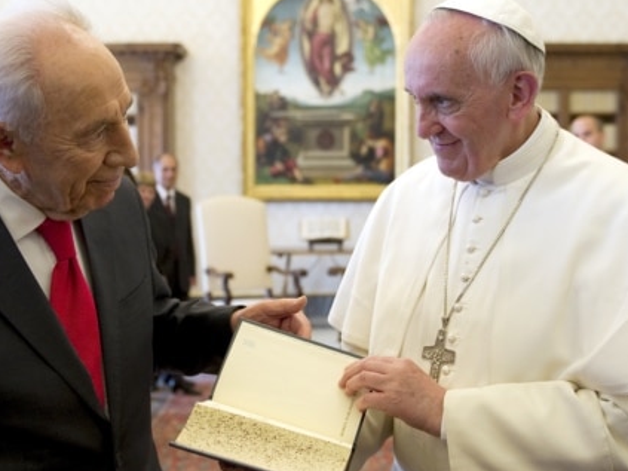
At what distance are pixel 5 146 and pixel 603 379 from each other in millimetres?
1147

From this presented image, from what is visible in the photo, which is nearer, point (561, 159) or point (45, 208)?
point (45, 208)

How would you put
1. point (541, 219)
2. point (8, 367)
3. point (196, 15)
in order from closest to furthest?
point (8, 367) < point (541, 219) < point (196, 15)

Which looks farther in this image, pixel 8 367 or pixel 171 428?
pixel 171 428

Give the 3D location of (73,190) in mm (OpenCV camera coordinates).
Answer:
(-412, -76, 1411)

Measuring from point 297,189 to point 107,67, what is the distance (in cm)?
791

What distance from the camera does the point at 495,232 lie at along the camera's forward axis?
5.87 ft

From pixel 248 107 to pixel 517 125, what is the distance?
24.9 ft

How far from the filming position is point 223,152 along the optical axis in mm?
9235

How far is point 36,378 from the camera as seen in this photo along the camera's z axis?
133 cm

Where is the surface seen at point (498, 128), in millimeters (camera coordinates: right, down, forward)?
(367, -213, 1674)

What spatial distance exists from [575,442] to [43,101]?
3.61 feet

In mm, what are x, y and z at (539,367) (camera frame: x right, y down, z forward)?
(444, 261, 1654)

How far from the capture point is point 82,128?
52.9 inches

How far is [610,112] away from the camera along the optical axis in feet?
29.6

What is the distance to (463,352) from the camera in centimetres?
173

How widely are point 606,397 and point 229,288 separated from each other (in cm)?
614

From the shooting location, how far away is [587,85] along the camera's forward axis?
897cm

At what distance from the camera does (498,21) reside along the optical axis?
62.8 inches

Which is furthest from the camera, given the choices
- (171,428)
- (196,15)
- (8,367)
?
(196,15)

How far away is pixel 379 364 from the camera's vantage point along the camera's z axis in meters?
1.55

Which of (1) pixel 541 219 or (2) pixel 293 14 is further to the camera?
(2) pixel 293 14

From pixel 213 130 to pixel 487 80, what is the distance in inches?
306
